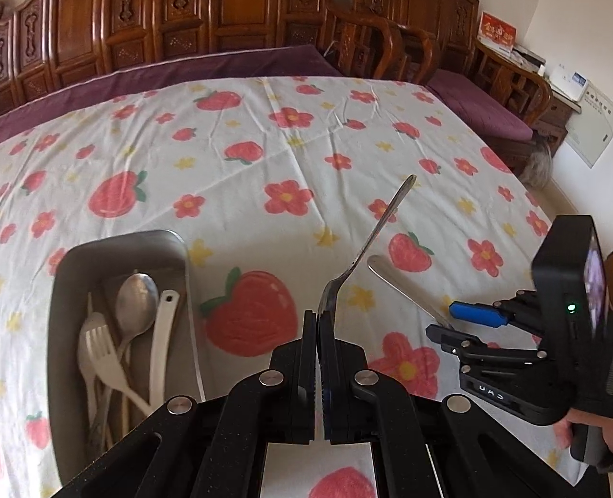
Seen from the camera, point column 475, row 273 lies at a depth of 28.7cm.
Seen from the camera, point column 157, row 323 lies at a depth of 19.6cm.
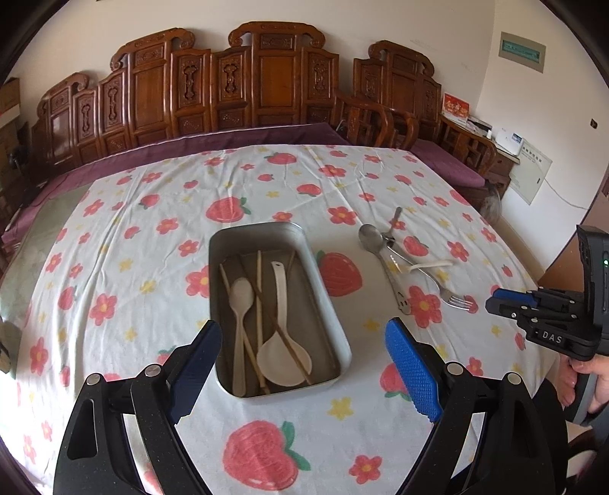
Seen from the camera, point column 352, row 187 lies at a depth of 49.3cm.
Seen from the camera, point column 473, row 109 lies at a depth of 127.4cm.
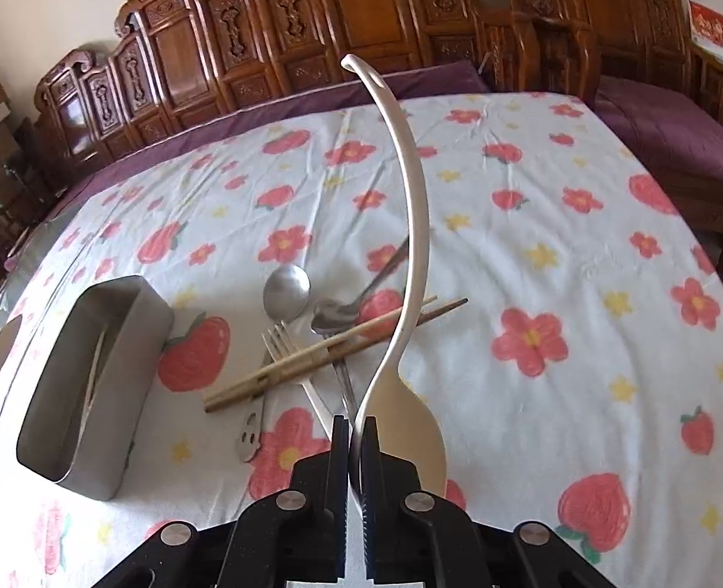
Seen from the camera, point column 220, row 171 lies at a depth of 53.1cm.
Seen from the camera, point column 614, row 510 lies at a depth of 14.7cm.
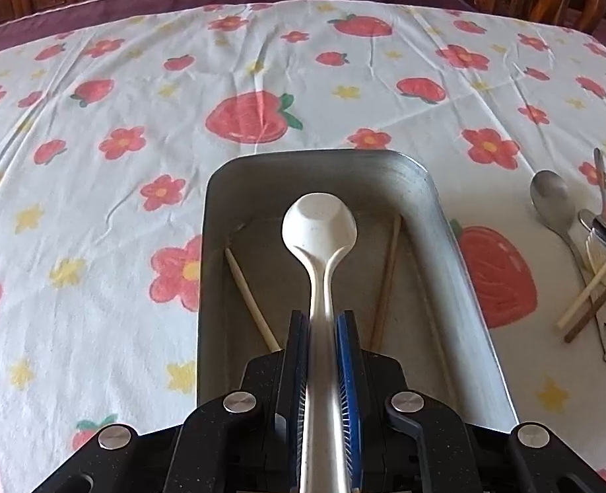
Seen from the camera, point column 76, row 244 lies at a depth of 25.0cm.
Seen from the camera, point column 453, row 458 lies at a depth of 6.2cm.
